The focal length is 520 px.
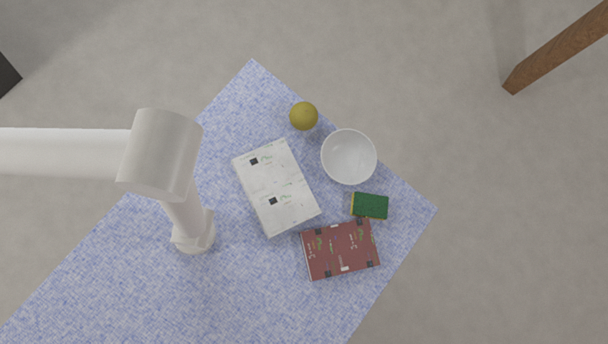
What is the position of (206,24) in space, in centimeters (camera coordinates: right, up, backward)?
(-42.8, 64.7, -225.1)

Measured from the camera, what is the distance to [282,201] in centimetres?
129.5

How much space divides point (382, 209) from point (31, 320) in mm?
867

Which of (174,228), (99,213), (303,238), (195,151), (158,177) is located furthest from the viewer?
(99,213)

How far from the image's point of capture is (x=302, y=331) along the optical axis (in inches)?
49.45

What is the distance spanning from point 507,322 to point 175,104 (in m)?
1.675

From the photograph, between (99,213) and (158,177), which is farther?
(99,213)

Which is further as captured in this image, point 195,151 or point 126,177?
point 195,151

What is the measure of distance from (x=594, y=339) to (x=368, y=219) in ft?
5.097

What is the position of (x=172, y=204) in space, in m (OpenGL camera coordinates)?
(-0.181, -0.045, -0.708)

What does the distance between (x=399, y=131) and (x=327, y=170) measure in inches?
41.20

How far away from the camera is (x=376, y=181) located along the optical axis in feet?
4.533

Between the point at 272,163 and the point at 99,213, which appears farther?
the point at 99,213

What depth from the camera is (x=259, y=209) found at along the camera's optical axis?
1.280m

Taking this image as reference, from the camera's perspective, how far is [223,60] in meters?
2.226

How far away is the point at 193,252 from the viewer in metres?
1.218

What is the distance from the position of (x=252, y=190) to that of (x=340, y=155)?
0.260 metres

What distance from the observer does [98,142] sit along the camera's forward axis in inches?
22.70

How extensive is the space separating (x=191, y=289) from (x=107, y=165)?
2.365ft

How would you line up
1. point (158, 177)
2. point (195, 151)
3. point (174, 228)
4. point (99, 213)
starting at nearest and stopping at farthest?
point (158, 177)
point (195, 151)
point (174, 228)
point (99, 213)

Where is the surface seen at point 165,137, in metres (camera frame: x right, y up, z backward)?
(-0.147, 0.037, -0.549)

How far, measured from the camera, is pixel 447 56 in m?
2.438

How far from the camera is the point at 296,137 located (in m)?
1.369
